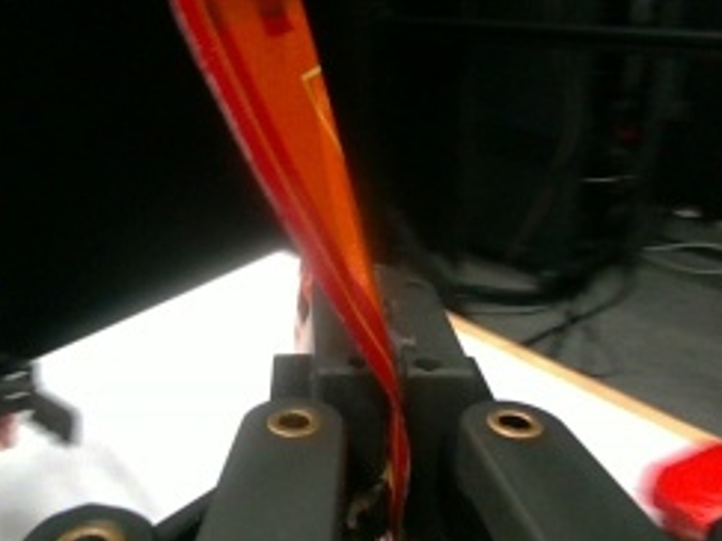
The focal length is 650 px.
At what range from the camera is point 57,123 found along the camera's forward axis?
1192mm

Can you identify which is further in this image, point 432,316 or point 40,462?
point 40,462

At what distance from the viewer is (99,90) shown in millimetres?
1229

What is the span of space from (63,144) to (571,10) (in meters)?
1.157

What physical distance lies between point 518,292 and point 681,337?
1.358ft

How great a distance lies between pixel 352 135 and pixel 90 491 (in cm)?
135.5

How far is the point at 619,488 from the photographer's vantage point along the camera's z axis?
64 mm

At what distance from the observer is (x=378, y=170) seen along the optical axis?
1.737 m

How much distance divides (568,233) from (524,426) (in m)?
1.766

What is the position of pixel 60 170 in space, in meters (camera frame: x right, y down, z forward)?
(-0.593, -0.197, 1.227)

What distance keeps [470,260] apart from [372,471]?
1.794 m

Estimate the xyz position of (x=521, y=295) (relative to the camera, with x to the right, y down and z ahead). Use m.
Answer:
(0.442, 0.072, 1.851)

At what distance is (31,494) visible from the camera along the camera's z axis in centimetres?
49.0

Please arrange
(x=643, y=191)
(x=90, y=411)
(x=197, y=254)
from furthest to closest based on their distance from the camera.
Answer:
(x=643, y=191)
(x=197, y=254)
(x=90, y=411)

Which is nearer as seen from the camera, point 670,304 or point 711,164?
point 670,304

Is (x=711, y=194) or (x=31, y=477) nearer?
(x=31, y=477)

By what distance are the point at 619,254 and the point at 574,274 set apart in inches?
5.61

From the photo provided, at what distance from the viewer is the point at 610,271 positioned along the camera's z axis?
6.456 ft

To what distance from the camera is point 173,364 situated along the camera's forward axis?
63.7cm

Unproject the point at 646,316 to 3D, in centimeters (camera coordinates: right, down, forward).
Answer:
(75.3, 12.4, 179.0)

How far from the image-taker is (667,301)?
6.041ft

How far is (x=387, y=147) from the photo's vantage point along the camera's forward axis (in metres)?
1.729

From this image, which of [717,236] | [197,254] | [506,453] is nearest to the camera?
[506,453]
